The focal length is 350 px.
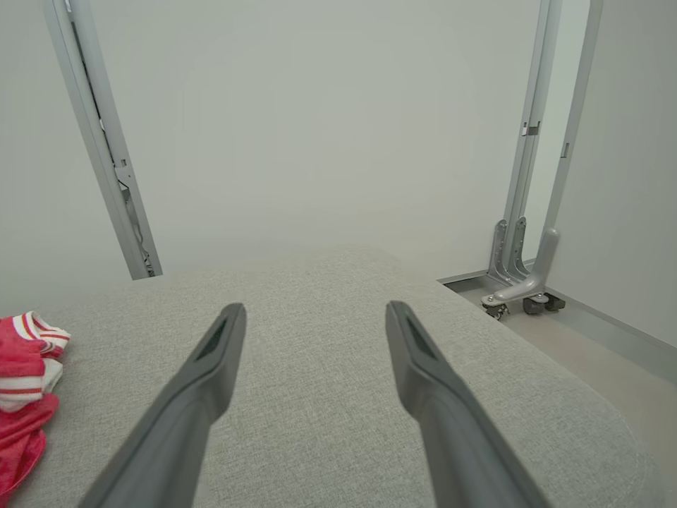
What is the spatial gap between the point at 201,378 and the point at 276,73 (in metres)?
0.744

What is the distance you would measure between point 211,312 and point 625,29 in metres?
0.925

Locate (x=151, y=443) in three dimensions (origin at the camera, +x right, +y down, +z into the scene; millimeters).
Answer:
(-34, 35, 60)

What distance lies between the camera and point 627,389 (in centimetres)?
79.3

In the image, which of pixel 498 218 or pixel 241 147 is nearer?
pixel 241 147

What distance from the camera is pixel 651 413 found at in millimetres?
730

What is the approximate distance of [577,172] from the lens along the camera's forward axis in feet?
2.765

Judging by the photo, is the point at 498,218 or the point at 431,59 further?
the point at 498,218

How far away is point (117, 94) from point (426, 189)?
2.412ft

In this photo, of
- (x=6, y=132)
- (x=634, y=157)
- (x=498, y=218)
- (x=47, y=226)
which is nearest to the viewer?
(x=6, y=132)

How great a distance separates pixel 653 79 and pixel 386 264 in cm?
64.8

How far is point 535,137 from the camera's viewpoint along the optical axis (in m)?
0.965

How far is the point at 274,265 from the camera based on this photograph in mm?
510

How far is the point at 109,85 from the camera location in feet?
1.959

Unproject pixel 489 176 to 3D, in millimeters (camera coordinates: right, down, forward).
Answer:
(418, -215, 996)

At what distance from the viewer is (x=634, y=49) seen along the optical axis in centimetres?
68.9

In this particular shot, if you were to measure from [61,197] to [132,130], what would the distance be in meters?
0.191

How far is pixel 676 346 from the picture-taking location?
75.7cm

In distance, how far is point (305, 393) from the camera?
0.902 feet

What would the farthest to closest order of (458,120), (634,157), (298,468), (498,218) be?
(498,218) > (458,120) > (634,157) > (298,468)

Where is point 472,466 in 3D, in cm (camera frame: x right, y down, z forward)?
(2.3, 3.6, 6.0)

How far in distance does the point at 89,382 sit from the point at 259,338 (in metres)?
0.150
